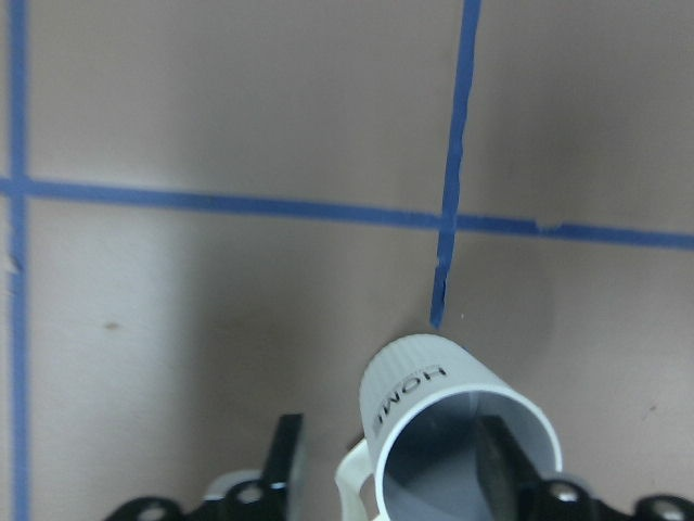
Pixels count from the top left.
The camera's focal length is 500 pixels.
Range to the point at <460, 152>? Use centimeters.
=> 33.8
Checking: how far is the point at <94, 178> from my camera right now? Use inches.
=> 12.5
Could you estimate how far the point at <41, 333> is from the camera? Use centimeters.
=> 32.5
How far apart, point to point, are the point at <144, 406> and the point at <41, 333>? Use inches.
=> 3.2
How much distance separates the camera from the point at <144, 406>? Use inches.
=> 13.3
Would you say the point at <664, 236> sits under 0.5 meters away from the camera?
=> Yep.
